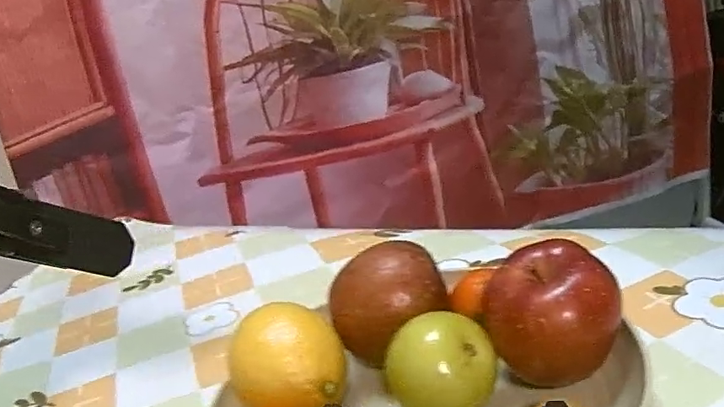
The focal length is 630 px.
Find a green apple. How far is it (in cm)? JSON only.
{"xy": [442, 367], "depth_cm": 25.3}
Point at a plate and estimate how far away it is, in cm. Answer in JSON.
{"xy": [630, 372], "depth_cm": 26.0}
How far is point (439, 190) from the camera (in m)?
1.035
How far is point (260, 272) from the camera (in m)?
0.465
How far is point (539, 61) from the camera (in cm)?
101.7
